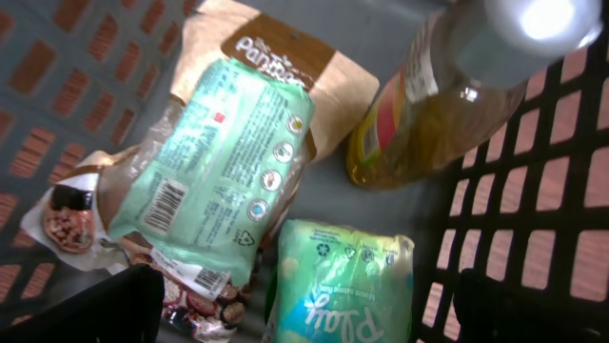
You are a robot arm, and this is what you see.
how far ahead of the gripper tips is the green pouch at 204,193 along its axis 7.9 centimetres in the pointing direction.
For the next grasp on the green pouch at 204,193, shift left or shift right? From what I can see, left.
